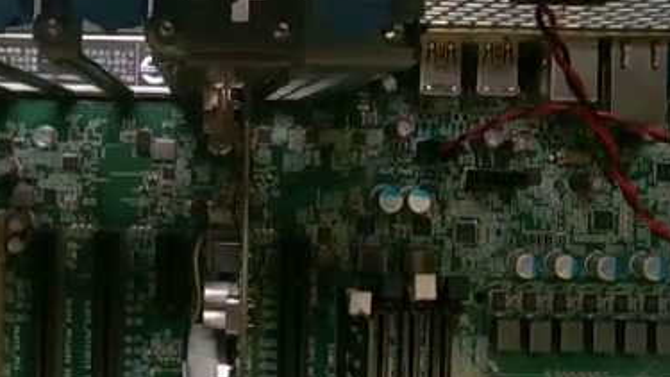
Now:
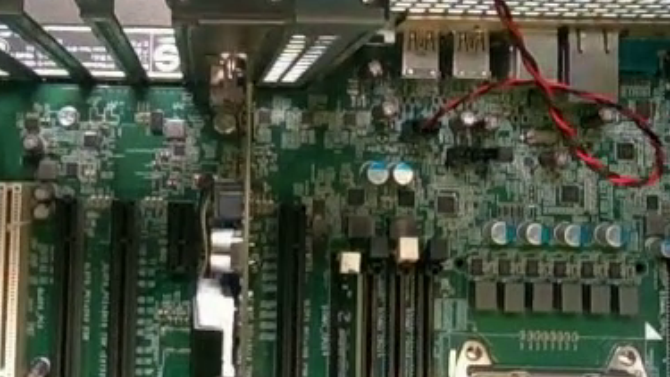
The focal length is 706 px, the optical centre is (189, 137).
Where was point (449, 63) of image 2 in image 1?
[472, 77]
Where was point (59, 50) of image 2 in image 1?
[27, 76]
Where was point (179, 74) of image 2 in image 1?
[167, 89]
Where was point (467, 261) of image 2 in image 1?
[488, 295]
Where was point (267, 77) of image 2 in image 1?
[267, 97]
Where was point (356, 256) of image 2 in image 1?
[367, 296]
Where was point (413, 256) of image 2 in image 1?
[430, 295]
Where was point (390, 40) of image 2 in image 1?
hidden
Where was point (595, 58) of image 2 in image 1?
[641, 75]
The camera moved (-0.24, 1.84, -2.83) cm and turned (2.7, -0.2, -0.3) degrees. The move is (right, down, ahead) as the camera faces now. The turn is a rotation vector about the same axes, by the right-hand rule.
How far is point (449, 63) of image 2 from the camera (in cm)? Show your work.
Same point in image 1: (472, 77)
Lens distortion: small
Corrected for the turn = (472, 77) rotated by (-2.7, 0.2, 0.3) degrees = (474, 112)
Disparity in y = 112 − 63 = 49 px
Pixels from centre = 112 − 137 = -25 px
Depth = (focal length × move down − pixels from centre × move ahead) ÷ disparity = (706 × 1.84 − (-25) × (-2.83)) ÷ 49 = (1299.04 − 70.75) ÷ 49 = 1228.29 ÷ 49 = 25.1 cm
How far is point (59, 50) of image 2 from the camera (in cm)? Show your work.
Same point in image 1: (27, 76)
Lens distortion: small
Corrected for the turn = (27, 76) rotated by (-2.7, 0.2, 0.3) degrees = (30, 109)
Disparity in y = 109 − 50 = 59 px
Pixels from centre = 109 − 137 = -28 px
Depth = (focal length × move down − pixels from centre × move ahead) ÷ disparity = (706 × 1.84 − (-28) × (-2.83)) ÷ 59 = (1299.04 − 79.24) ÷ 59 = 1219.8 ÷ 59 = 20.7 cm
